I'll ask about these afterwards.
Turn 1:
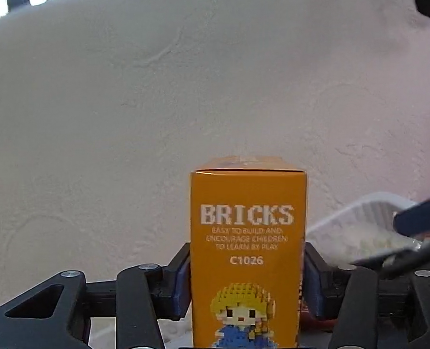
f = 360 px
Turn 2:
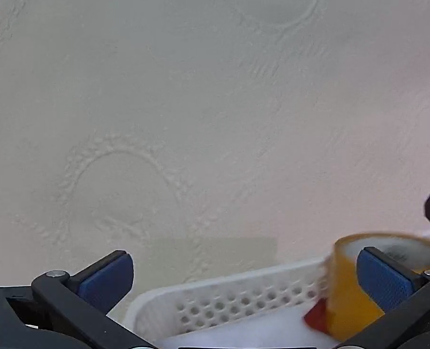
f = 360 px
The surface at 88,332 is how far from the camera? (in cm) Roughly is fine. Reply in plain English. Depth: 7 cm.
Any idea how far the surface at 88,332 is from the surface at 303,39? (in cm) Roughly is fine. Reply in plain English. ~37 cm
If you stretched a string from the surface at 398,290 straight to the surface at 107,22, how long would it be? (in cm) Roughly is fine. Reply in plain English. About 38 cm apart.
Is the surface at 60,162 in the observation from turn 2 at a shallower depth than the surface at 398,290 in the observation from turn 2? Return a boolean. false
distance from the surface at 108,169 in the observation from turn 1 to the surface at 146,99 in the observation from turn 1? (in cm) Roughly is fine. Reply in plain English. I get 9 cm.
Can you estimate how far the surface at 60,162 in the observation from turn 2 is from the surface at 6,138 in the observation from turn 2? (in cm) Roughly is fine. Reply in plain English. 7 cm
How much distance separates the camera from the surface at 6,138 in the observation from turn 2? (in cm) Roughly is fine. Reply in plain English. Close to 35 cm.
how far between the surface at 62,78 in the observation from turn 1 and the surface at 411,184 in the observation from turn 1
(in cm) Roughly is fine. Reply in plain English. It's about 45 cm.
